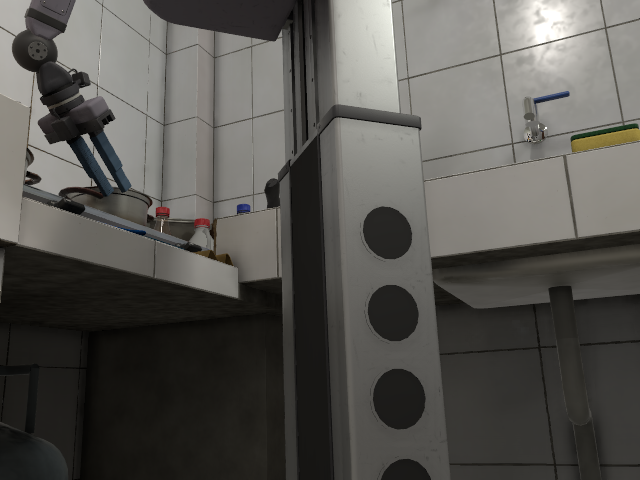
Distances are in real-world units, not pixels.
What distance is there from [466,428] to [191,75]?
1.306 m

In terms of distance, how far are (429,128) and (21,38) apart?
99.3 cm

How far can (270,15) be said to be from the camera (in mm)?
817

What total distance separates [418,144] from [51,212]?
0.449m

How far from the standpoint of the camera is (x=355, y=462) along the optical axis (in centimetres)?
55.7

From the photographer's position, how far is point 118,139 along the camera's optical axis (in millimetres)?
1669

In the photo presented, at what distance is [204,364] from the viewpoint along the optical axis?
1.309 meters

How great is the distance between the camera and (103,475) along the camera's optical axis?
1.356 meters

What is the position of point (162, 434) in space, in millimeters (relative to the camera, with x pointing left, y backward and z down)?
(348, -1315, 430)

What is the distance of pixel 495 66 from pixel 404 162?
3.371 feet

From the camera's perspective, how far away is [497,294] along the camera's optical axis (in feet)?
3.928

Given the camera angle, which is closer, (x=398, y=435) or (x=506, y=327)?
(x=398, y=435)

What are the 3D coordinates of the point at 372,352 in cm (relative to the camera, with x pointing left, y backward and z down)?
(-5.2, -59.1, 11.2)

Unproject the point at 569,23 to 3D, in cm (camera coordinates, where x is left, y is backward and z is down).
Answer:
(-62.8, -149.5, -54.5)

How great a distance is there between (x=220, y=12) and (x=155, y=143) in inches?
42.42

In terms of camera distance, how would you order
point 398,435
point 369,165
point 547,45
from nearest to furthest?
1. point 398,435
2. point 369,165
3. point 547,45

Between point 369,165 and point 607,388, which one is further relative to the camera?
point 607,388

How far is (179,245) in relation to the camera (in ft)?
3.959

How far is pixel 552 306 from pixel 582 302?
25.6 centimetres

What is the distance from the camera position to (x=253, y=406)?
1237 mm

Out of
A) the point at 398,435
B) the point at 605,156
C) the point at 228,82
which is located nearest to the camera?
the point at 398,435

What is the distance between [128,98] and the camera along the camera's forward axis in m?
1.733

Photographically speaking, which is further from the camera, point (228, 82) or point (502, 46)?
point (228, 82)
